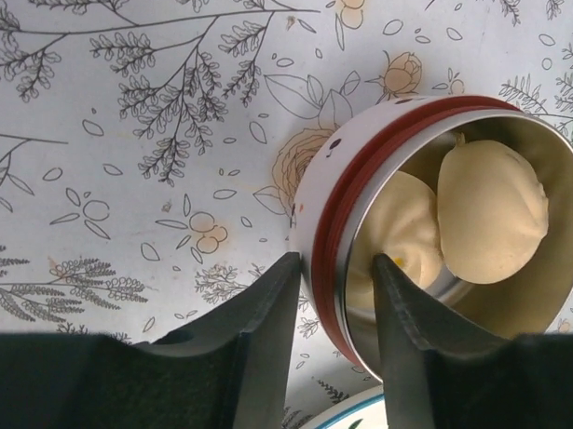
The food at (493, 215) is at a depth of 142mm.
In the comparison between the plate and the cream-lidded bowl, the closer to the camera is the cream-lidded bowl.
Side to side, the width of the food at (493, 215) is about 42mm.
